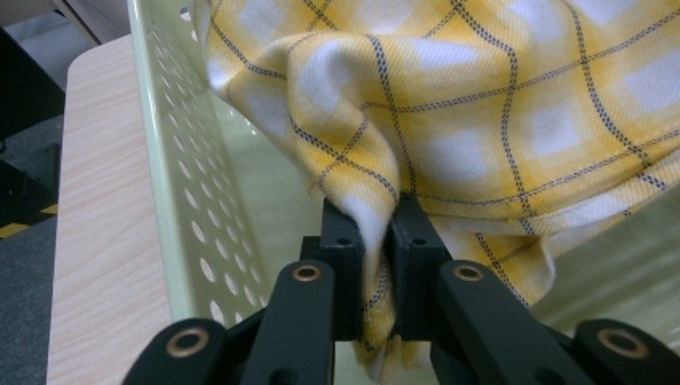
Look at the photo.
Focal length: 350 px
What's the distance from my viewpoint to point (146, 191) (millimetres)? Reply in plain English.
Approximately 222 millimeters.

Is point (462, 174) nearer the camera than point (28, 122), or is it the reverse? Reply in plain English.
Point (462, 174) is closer.

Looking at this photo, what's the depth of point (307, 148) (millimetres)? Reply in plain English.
It's roughly 89 millimeters from the lens.

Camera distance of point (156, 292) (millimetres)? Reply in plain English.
Looks like 182 millimeters.

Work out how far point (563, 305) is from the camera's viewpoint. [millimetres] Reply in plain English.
148 millimeters or so.

